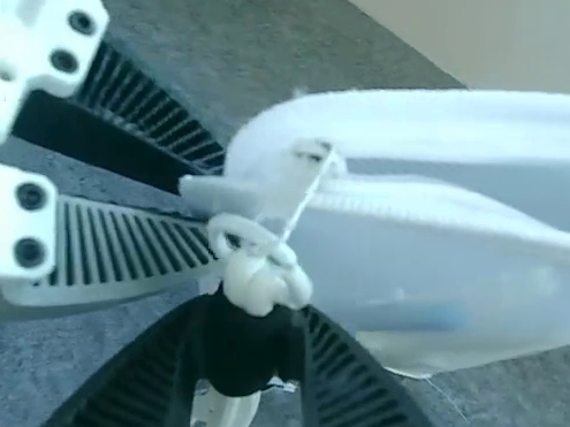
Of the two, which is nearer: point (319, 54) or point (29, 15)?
point (29, 15)

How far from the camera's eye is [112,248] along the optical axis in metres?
0.110

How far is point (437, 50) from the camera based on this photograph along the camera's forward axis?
551 millimetres

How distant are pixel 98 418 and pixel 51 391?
0.592ft

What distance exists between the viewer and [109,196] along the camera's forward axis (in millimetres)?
318

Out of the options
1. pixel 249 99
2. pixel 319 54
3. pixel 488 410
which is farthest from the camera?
pixel 319 54

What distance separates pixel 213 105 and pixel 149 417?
0.341 meters

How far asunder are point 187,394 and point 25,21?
0.078m

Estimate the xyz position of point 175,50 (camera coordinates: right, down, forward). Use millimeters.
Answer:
(-94, -140, 444)

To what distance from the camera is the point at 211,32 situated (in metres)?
0.476

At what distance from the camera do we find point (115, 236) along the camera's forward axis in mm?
111

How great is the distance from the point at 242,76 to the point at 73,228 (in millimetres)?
356

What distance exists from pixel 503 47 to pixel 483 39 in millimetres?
23

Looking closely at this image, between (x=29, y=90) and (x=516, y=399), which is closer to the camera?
(x=29, y=90)

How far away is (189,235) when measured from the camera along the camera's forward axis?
12.4 centimetres

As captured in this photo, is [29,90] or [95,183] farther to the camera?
[95,183]

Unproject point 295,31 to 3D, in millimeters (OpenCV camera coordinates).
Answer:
(10, -180, 515)

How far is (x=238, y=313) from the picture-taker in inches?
4.36

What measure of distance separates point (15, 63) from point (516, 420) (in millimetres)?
288

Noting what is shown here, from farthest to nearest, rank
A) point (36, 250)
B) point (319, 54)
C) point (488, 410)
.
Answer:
1. point (319, 54)
2. point (488, 410)
3. point (36, 250)

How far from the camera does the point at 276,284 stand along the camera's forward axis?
10.7 cm

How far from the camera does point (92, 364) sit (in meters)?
0.250

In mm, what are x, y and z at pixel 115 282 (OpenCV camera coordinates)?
(-36, 15, 109)
